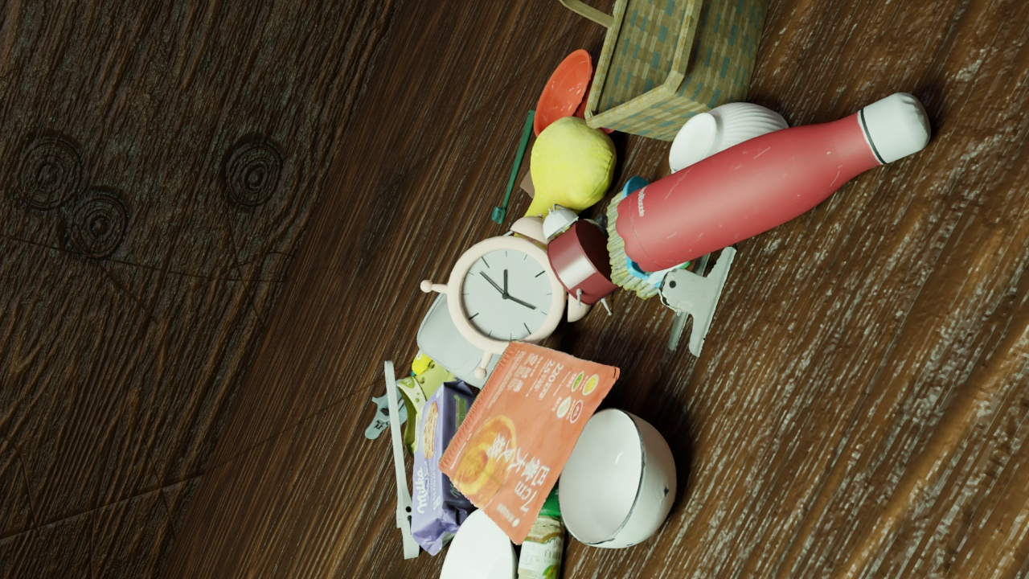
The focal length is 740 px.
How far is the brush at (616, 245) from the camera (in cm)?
73.0
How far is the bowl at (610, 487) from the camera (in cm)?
62.1
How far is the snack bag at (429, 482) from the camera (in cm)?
93.9
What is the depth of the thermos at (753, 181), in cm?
57.6
